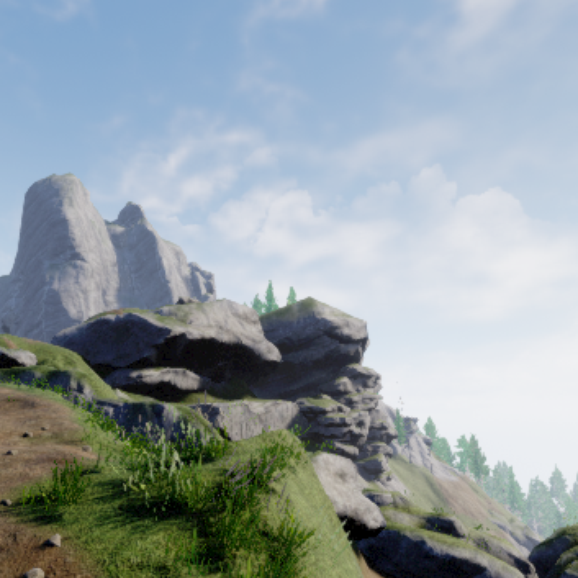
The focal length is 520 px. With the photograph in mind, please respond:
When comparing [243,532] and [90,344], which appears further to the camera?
[90,344]

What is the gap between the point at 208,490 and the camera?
8.89m

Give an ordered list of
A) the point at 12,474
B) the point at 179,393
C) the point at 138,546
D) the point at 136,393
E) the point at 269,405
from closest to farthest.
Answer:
the point at 138,546 < the point at 12,474 < the point at 136,393 < the point at 179,393 < the point at 269,405

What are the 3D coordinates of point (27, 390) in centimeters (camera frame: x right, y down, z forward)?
(-1180, 470, 2183)

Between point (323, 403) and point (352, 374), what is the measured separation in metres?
10.4

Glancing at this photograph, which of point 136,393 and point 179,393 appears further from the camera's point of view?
point 179,393

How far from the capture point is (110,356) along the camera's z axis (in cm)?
5325

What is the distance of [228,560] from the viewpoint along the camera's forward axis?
712 cm

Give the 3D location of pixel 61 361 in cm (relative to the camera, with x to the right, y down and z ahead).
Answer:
(-2176, 715, 4681)

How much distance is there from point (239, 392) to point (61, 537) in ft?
194

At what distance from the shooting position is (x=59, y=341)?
181ft

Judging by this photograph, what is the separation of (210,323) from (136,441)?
43.8 meters

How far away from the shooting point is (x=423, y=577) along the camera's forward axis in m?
22.3

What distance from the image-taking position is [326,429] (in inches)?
2615

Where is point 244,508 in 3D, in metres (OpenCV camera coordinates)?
(-0.77, 3.63, 8.42)

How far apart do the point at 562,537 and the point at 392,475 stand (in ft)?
173

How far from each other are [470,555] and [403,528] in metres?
2.71

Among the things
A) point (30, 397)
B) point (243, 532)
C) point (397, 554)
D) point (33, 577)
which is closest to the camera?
point (33, 577)

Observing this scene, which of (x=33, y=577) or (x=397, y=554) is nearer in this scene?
(x=33, y=577)

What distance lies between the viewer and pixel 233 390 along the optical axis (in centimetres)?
6441

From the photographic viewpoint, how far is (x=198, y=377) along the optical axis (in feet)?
193

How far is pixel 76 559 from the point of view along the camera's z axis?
628 centimetres

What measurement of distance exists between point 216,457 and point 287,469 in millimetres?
2130
